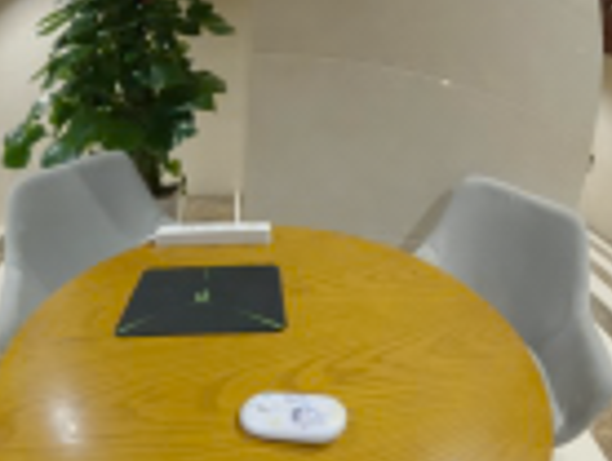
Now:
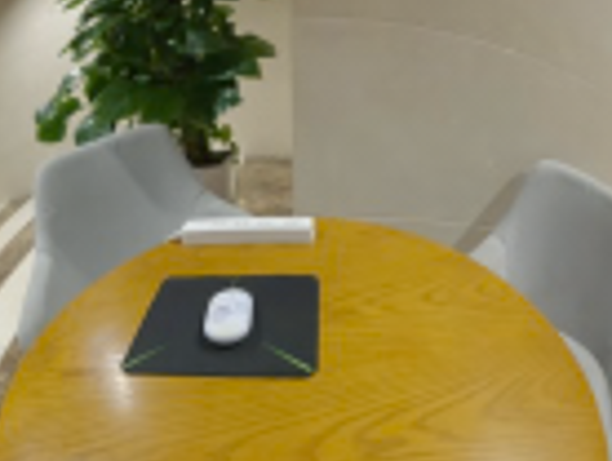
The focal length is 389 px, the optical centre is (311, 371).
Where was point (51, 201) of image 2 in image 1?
[21, 218]
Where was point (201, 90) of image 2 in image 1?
[160, 122]
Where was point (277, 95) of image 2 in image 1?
[223, 133]
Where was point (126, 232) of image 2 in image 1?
[89, 251]
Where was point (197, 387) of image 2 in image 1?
[184, 343]
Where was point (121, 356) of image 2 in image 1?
[112, 326]
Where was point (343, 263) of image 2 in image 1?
[298, 256]
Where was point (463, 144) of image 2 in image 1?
[397, 165]
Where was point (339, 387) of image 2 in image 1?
[306, 338]
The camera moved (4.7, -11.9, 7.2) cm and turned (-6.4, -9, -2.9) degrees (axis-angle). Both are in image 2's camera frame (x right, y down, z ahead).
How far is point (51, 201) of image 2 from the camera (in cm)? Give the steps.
In image 1: (21, 218)
Lens distortion: too large to triangulate
Depth: about 90.8 cm
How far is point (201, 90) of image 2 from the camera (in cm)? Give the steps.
In image 1: (160, 122)
Lens distortion: too large to triangulate
Depth: about 114.3 cm
